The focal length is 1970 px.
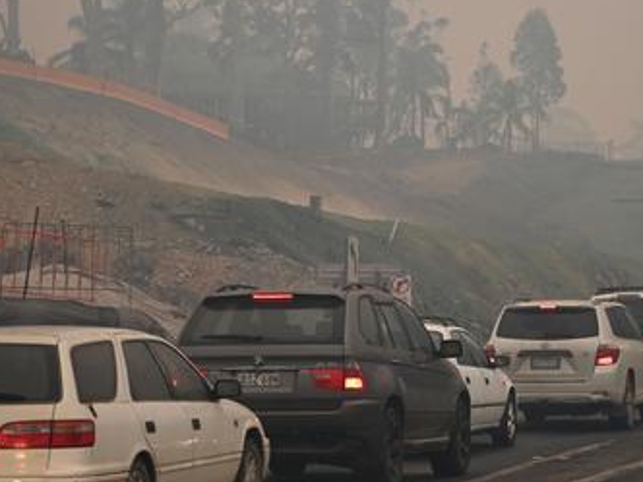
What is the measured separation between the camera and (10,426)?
12.8 meters

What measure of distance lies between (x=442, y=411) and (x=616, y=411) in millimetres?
8533

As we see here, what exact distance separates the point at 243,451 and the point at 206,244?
157 ft

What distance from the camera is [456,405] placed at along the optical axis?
20738mm

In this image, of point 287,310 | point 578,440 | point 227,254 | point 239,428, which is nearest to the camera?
point 239,428

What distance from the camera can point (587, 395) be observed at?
91.5 ft

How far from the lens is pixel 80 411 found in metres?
12.9

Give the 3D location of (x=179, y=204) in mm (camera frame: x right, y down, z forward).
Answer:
(-4818, -1248, 67069)

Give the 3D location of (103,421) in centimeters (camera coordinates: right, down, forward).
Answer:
(-143, 119, 1306)

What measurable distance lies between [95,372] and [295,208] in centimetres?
5998

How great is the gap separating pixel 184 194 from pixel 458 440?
48.2m

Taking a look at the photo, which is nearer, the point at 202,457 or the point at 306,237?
the point at 202,457

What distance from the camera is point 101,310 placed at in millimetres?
35189

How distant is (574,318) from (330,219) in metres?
47.6

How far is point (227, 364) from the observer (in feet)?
59.3

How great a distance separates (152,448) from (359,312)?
17.0 ft

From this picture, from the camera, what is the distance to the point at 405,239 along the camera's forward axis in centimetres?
7787

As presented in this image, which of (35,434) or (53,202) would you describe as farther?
(53,202)

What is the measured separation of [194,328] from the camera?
60.9ft

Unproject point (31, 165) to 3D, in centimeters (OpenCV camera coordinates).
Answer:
(-968, -253, 6653)

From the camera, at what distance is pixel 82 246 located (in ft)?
190

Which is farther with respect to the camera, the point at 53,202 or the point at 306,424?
the point at 53,202

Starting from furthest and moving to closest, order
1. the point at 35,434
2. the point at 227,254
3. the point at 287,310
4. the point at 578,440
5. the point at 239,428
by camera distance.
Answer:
the point at 227,254
the point at 578,440
the point at 287,310
the point at 239,428
the point at 35,434
